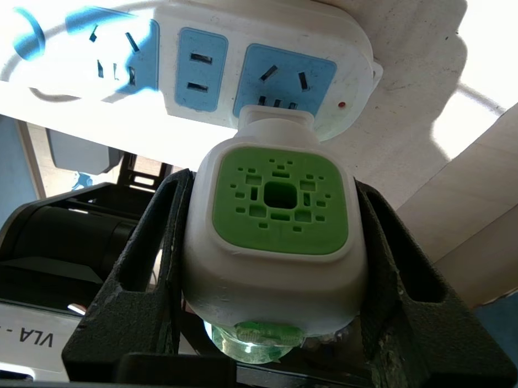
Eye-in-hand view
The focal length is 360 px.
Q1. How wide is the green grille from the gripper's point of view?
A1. about 38 mm

